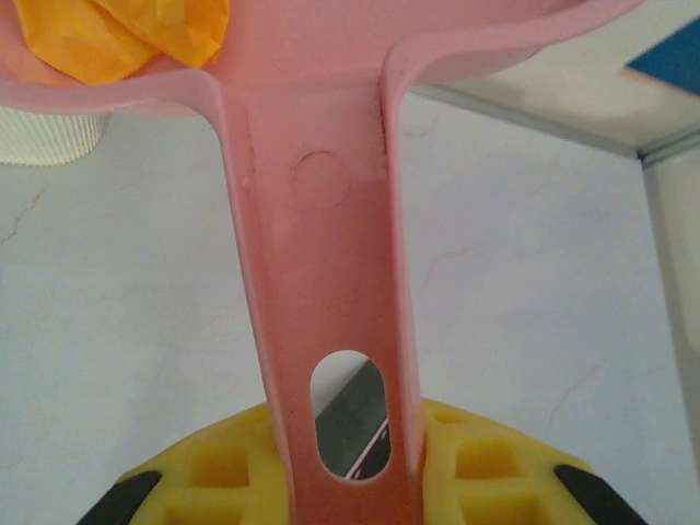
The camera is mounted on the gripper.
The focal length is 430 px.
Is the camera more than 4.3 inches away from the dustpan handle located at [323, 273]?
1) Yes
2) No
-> 2)
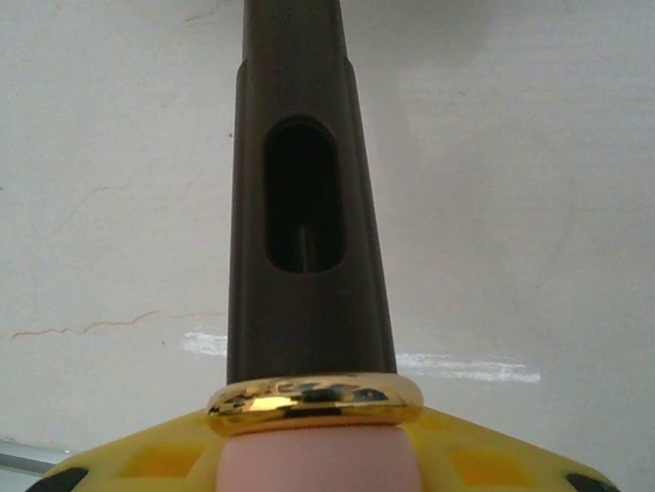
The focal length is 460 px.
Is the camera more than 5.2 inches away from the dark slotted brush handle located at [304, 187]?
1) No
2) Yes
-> 1)
